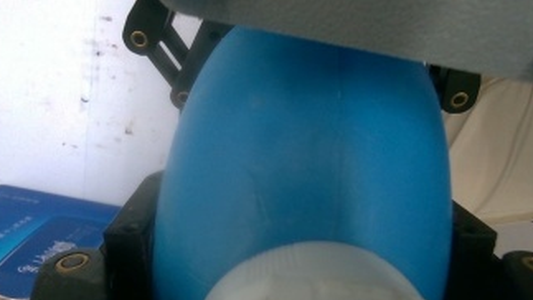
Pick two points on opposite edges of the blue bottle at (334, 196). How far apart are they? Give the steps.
True size ≈ 6.2 cm
Endpoints: (160, 196), (449, 196)
Apparent size = 449 - 160 = 289 px
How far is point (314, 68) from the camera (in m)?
0.073
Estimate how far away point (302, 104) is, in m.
0.071
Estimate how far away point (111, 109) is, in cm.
34.6
